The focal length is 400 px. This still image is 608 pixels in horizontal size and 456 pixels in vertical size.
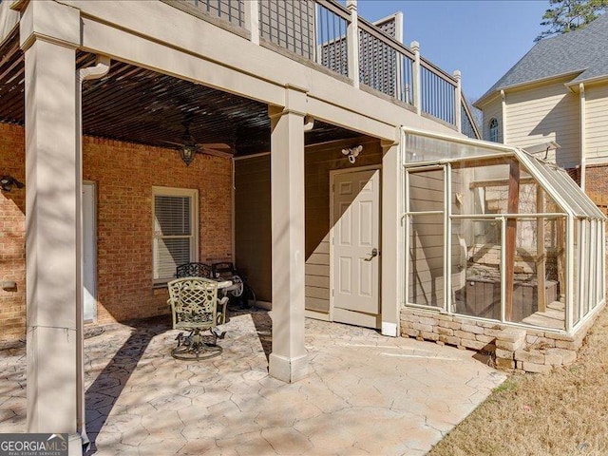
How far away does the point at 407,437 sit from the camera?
3.20 metres

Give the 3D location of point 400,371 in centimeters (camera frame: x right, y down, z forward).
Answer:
(110, 165, 464)

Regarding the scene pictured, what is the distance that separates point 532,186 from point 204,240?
5749mm

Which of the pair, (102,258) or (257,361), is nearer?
(257,361)

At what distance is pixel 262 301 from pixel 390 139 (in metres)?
4.09

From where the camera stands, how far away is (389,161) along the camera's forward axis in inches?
243

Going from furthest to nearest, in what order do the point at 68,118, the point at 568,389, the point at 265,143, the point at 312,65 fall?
the point at 265,143, the point at 312,65, the point at 568,389, the point at 68,118

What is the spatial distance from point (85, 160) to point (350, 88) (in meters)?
4.23

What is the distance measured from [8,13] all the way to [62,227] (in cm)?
173

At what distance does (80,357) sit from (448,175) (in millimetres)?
4900

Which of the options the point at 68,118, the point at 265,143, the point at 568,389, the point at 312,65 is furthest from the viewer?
the point at 265,143

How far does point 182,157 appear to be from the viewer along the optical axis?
6.19 metres

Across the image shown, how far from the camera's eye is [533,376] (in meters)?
4.38

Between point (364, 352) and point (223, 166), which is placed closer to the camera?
point (364, 352)

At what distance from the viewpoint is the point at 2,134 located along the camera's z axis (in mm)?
5609

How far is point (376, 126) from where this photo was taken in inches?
225

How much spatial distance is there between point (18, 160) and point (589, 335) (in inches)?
327

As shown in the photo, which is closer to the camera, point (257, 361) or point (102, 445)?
point (102, 445)

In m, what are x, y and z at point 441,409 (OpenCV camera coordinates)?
(1.25, 1.65, 3.68)

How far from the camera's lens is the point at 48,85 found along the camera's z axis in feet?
8.61

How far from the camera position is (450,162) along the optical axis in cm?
571

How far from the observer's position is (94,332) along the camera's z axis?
605 centimetres

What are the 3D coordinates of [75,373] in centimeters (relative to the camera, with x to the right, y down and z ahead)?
(-153, 98, 272)
